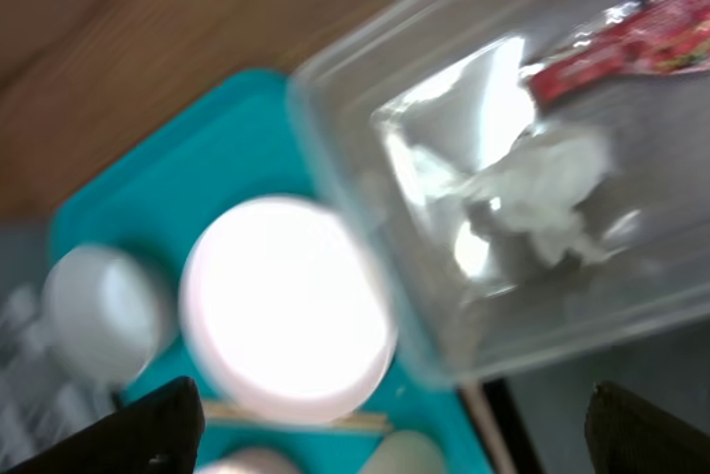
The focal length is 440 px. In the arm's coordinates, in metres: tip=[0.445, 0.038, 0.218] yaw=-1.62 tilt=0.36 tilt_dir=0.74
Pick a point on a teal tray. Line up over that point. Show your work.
Teal tray: pixel (220, 157)
Spot straight below the gripper: (475, 236)
Gap right in the picture ≈ -0.209 m
Gap up in the picture ≈ 0.055 m
Picture right, in the arm's axes = (cos(yaw), sin(yaw)) = (cos(-1.62), sin(-1.62)) = (-0.049, -0.999)
Picture up, in the arm's axes = (-sin(yaw), cos(yaw)) = (0.999, -0.049)
Move = gap right * picture right + gap up * picture up = -0.209 * (-0.049, -0.999) + 0.055 * (0.999, -0.049) = (0.065, 0.206) m
Target = tip + move = (0.445, 0.038) + (0.065, 0.206) = (0.510, 0.244) m
Distance to move = sqrt(0.065^2 + 0.206^2) = 0.216 m
Lined up to begin with (within 0.02 m)? 0.216 >= 0.02, so no
